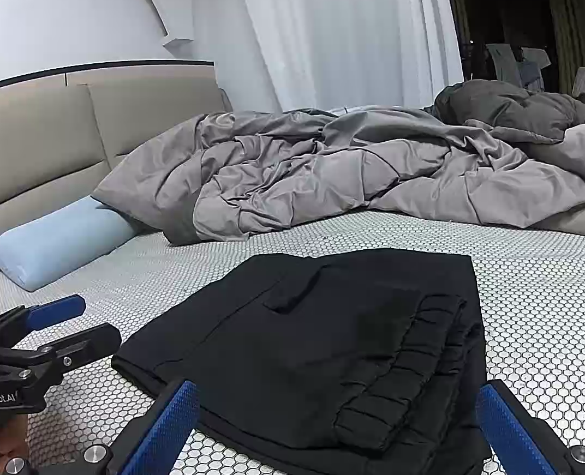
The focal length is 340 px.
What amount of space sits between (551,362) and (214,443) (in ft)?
0.92

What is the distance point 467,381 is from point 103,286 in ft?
2.00

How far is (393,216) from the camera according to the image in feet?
2.09

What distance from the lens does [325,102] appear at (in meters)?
1.94

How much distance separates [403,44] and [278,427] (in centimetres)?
189.9

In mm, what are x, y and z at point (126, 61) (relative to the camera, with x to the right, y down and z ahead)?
(-889, -947, 1419)

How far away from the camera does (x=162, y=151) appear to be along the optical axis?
94.8 centimetres

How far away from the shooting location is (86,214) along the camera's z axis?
0.84 metres

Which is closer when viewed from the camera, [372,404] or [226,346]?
[372,404]

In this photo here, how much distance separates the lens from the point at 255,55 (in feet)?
6.49

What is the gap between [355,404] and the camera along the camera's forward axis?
18.0 cm

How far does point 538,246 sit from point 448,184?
0.743ft

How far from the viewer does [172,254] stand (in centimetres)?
66.5

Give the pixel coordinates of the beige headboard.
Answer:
(23, 143)

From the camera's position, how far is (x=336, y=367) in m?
0.22

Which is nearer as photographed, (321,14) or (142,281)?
(142,281)

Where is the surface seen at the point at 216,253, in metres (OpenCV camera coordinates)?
(-0.145, 0.028, 0.624)

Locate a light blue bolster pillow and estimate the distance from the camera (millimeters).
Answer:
[61, 241], 748 millimeters

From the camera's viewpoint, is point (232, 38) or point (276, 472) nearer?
point (276, 472)
